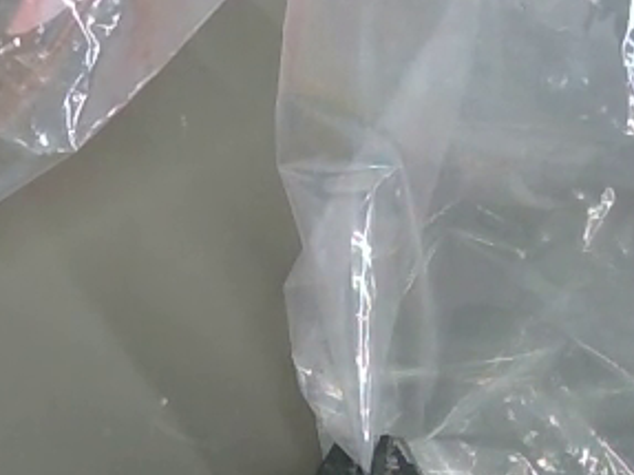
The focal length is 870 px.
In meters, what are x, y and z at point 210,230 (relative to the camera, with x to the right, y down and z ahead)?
(-0.021, -0.001, 0.173)

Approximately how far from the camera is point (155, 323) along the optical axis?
161 mm

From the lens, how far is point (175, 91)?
7.49 inches

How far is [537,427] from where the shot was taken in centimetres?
15.3

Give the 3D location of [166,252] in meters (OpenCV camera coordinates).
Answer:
(-0.029, 0.003, 0.169)

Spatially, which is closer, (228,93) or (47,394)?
(47,394)

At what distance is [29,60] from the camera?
152mm

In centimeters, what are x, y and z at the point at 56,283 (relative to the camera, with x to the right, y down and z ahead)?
(-4.8, 0.9, 16.3)

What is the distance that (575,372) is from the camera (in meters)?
0.156

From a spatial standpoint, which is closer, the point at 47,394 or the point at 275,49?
the point at 47,394

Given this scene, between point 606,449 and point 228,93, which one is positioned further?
point 228,93

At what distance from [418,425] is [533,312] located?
1.24 inches

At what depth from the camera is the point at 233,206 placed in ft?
0.580

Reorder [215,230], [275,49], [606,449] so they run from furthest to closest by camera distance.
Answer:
1. [275,49]
2. [215,230]
3. [606,449]

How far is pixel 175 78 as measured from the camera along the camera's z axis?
0.192 meters

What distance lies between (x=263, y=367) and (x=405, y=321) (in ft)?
0.091

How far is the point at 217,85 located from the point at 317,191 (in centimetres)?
4.2

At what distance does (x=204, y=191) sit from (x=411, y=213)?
0.045m

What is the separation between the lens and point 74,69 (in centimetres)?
15.5

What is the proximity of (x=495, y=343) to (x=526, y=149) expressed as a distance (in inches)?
1.43

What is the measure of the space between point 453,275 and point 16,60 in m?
0.084

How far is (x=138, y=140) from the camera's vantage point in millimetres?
183

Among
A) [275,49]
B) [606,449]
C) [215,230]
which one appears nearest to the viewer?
[606,449]
